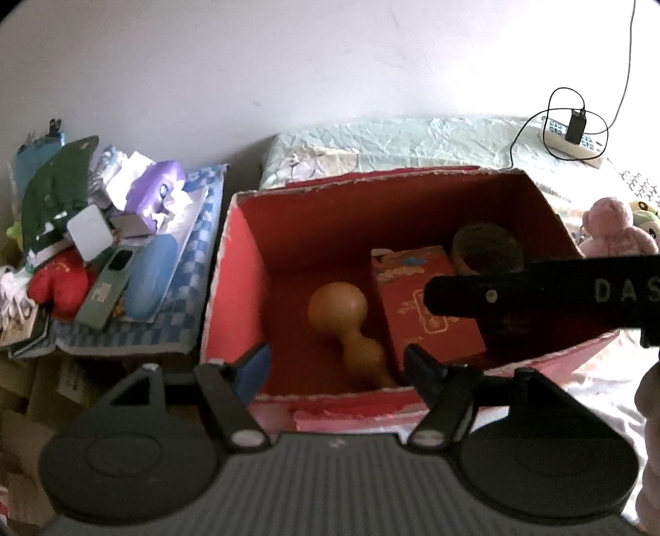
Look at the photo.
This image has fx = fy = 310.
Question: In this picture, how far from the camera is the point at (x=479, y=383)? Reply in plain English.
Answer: It's about 8.8 cm away.

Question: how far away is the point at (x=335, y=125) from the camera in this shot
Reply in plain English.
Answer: Close to 62.0 cm.

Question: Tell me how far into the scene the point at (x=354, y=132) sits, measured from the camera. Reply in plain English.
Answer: Depth: 59.4 cm.

